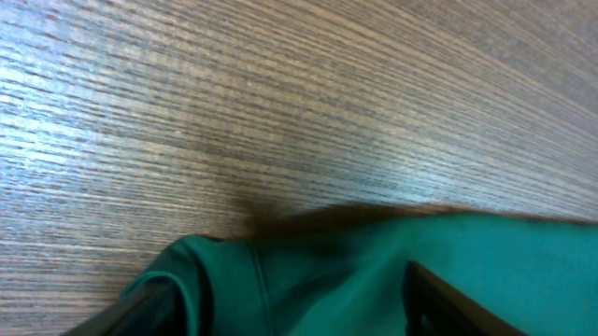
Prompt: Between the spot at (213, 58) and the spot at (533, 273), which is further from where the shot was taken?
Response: spot at (533, 273)

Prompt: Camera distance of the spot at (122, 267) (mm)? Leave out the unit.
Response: 92

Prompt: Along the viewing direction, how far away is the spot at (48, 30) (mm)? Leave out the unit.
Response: 80

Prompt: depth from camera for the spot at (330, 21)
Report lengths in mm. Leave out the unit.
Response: 110

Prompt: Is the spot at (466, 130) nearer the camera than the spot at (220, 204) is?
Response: nope

